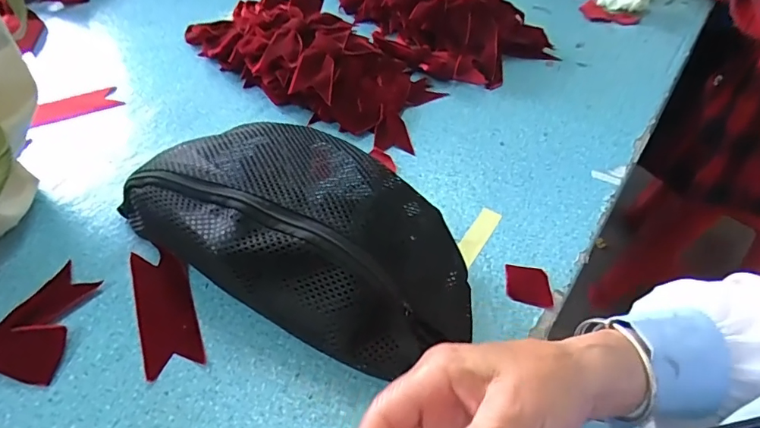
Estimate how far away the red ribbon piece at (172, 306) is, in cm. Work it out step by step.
Edges: (131, 252), (155, 380)
Real span ~ 9.4 cm
Apparent span = sqrt((155 - 131)**2 + (380 - 252)**2) = 130 px
Focal length ~ 470 px
Depth = focal length * real span / apparent span = 470 * 9.4 / 130 = 34.0 cm
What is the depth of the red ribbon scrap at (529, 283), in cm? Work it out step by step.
Edges: (505, 286), (550, 286)
Real span ~ 3.5 cm
Apparent span = 550 - 505 = 45 px
Depth = focal length * real span / apparent span = 470 * 3.5 / 45 = 36.6 cm
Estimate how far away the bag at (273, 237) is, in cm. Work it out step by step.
Edges: (175, 145), (471, 339)
Real span ~ 25.5 cm
Apparent span = sqrt((471 - 175)**2 + (339 - 145)**2) = 354 px
Depth = focal length * real span / apparent span = 470 * 25.5 / 354 = 33.9 cm
